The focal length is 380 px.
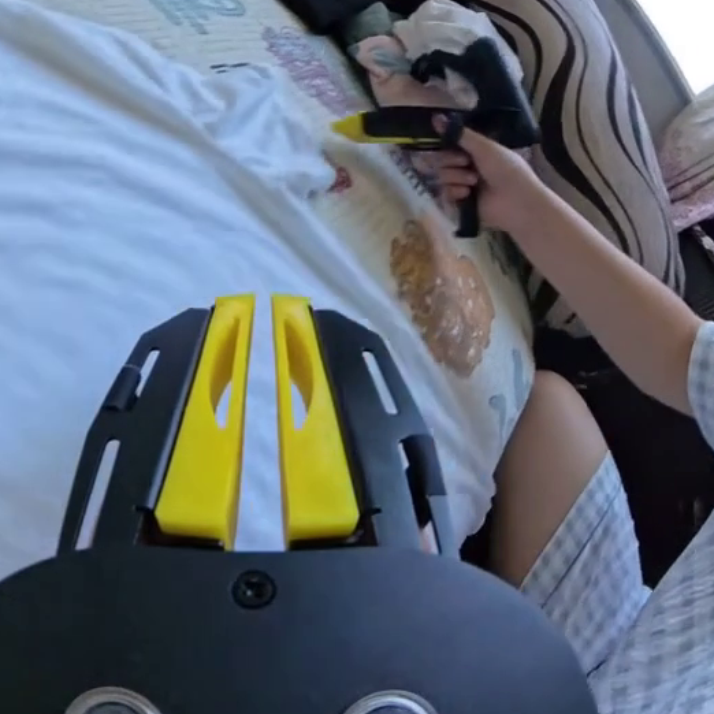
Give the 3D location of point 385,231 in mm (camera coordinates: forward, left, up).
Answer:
(376, -31, 124)

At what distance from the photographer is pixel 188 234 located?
216mm

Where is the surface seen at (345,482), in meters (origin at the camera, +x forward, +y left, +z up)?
(0.074, 0.002, -0.024)

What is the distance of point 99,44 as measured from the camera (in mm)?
171

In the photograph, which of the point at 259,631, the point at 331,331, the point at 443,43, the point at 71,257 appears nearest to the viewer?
the point at 259,631

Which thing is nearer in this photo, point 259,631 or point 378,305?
point 259,631

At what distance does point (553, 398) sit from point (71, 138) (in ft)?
1.972

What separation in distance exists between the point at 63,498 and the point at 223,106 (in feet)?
0.987

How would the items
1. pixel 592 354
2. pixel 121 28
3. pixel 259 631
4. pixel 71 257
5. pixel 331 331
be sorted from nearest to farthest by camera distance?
pixel 259 631 < pixel 331 331 < pixel 71 257 < pixel 121 28 < pixel 592 354

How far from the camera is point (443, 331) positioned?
406 millimetres

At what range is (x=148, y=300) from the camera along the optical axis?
7.49 inches

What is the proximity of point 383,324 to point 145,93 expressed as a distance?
0.882 ft

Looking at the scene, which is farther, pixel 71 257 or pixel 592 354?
pixel 592 354

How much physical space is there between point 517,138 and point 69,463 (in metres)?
0.435

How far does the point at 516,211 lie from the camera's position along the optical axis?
0.346 metres

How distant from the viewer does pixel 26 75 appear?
141mm

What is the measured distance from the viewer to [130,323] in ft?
0.594

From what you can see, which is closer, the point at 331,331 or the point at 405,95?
the point at 331,331

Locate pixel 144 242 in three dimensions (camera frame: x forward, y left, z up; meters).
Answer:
(0.193, 0.124, 0.065)

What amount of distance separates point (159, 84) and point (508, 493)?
563 millimetres

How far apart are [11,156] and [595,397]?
2.712ft

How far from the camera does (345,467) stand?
76 mm

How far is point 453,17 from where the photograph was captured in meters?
0.392
